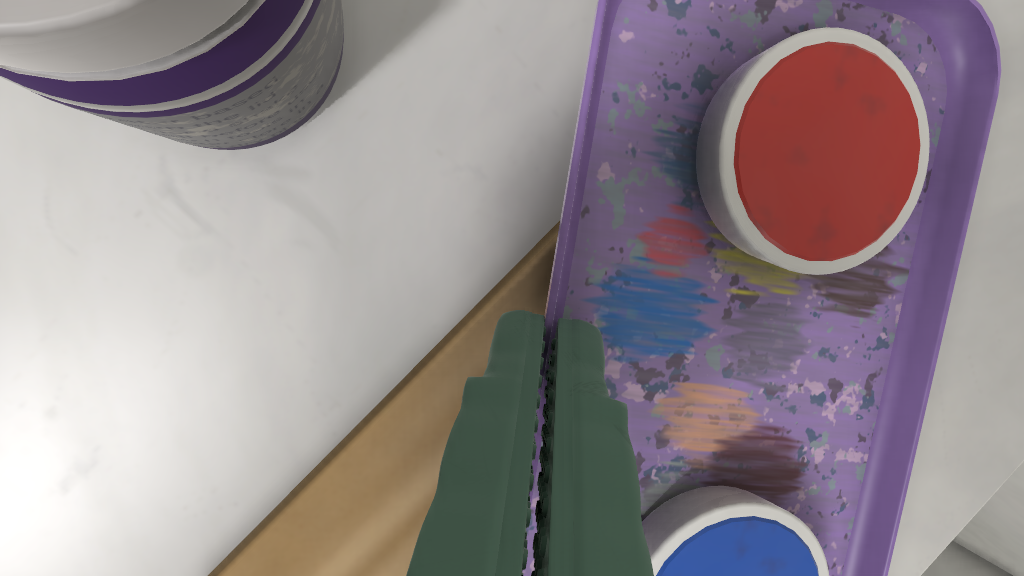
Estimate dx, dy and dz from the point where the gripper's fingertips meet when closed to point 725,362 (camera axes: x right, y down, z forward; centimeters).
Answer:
(5.0, 0.6, 1.7)

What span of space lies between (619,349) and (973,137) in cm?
11.6

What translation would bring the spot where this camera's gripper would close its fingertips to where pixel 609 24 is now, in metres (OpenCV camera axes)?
(0.015, -0.079, -0.005)

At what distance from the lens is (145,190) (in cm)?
18.3

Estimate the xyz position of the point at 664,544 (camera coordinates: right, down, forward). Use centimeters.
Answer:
(3.8, 6.5, 16.7)

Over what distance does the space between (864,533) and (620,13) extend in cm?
16.7

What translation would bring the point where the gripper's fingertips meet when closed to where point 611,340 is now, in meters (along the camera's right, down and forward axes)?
(0.018, -0.001, 0.008)

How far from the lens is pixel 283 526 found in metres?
0.191

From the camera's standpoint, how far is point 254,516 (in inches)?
7.89

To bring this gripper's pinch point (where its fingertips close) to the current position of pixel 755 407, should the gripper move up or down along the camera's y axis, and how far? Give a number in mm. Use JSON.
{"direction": "down", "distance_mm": 19}

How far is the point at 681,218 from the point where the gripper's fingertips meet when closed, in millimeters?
49

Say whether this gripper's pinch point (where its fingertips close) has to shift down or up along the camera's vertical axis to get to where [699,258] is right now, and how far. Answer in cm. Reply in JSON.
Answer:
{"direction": "up", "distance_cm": 2.2}

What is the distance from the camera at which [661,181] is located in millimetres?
172

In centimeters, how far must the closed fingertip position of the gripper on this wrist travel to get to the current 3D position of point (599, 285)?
2.1

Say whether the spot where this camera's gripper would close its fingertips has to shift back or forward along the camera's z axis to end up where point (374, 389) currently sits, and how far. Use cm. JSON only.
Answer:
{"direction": "forward", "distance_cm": 3.6}

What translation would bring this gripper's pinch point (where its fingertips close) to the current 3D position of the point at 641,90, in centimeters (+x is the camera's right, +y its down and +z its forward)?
(2.4, -6.4, 0.0)

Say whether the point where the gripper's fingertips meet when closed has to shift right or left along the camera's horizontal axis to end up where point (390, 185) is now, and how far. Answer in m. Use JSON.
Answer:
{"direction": "left", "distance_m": 0.045}

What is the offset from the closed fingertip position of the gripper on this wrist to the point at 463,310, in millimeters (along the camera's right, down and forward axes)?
(-24, -8, 39)

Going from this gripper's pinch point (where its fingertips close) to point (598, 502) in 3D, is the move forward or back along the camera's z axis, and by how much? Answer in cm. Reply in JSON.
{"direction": "back", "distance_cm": 6.9}

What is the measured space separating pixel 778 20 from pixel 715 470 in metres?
0.123
